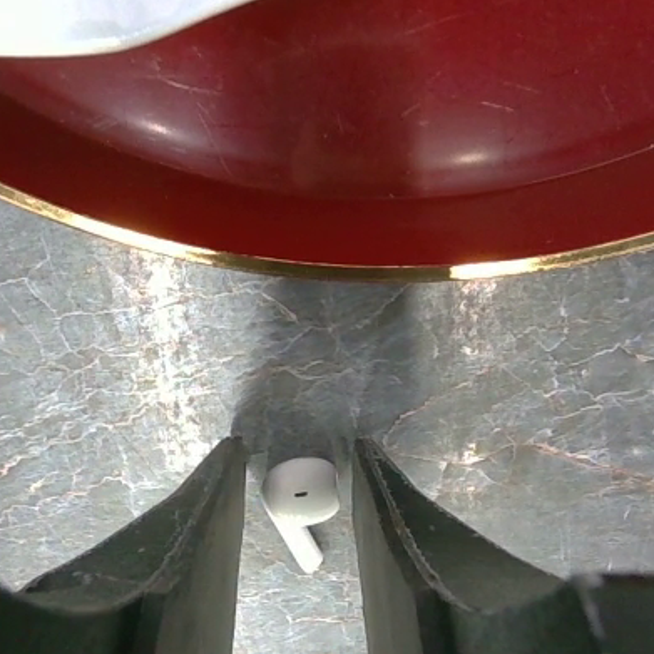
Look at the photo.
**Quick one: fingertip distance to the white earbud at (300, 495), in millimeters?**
10 mm

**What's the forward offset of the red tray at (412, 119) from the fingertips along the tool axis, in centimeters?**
3.3 cm

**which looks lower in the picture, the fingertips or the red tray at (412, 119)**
the fingertips

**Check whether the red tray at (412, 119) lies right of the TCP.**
yes

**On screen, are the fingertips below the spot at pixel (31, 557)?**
no

